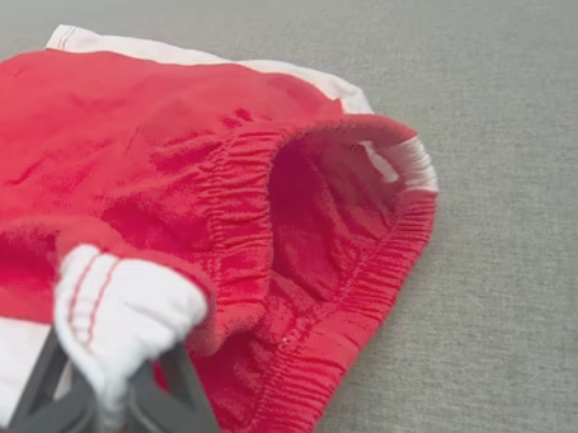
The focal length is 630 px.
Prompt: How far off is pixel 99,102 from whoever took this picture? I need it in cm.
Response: 30.1 centimetres

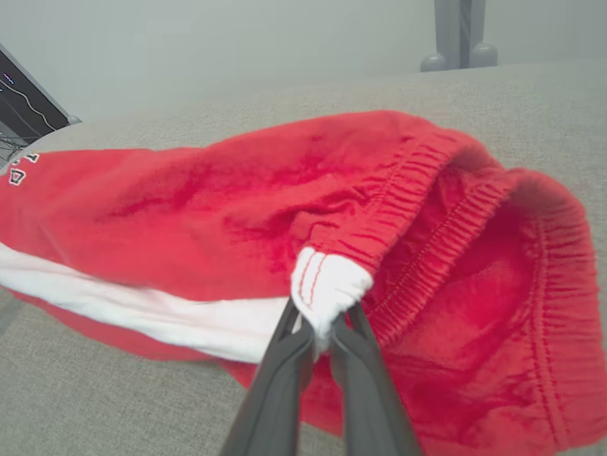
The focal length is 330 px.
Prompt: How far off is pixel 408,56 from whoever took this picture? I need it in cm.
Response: 54.3 centimetres

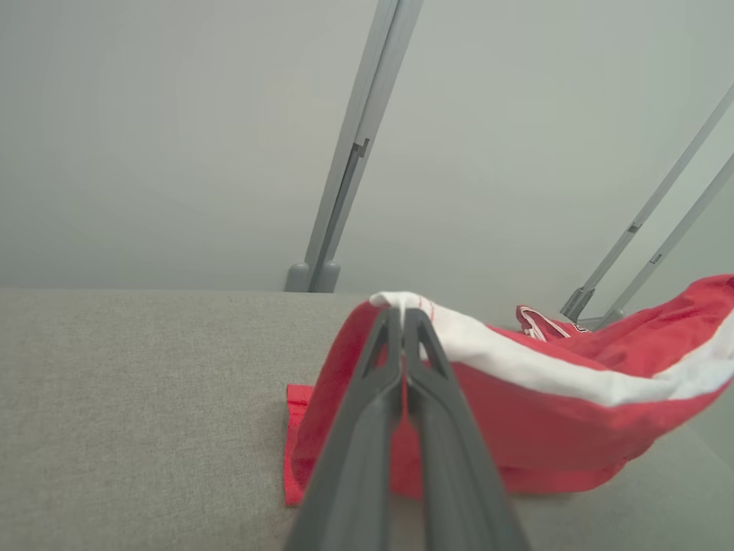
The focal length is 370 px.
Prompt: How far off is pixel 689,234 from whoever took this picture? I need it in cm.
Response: 100.2 centimetres

